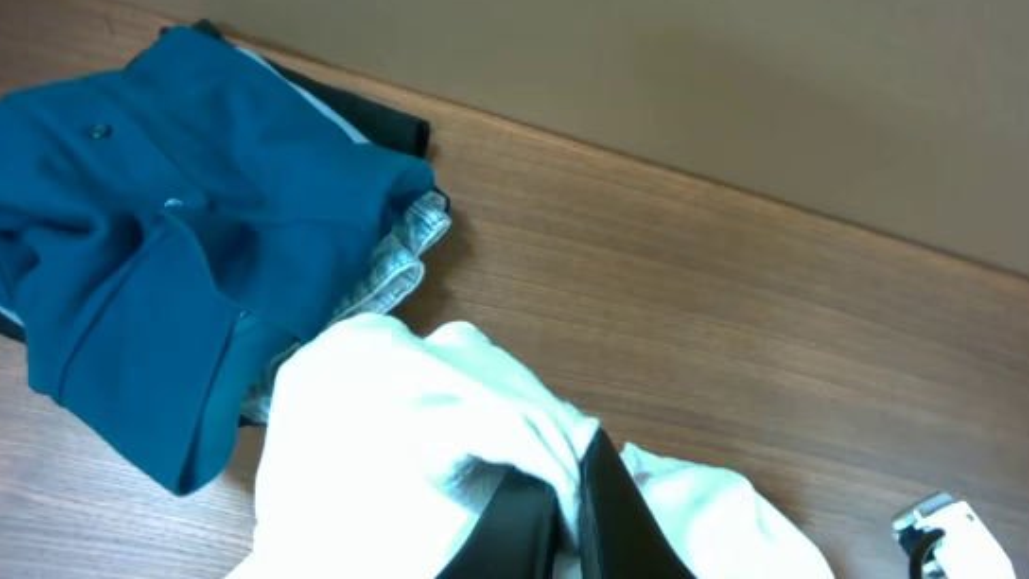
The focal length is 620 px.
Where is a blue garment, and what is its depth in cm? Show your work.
Position in the image: (180, 207)
Edges: (30, 383), (266, 71)
Span in pixels = sqrt((266 - 30)^2 + (383 - 71)^2) = 391 px
Actual span: about 24.2 cm
Depth = focal length * actual span / span in pixels = 620 * 24.2 / 391 = 38.4 cm
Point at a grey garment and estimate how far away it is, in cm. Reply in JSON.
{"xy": [381, 292], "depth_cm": 40.8}
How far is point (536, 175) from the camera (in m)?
0.55
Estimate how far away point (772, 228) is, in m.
0.59
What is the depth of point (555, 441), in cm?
8.0
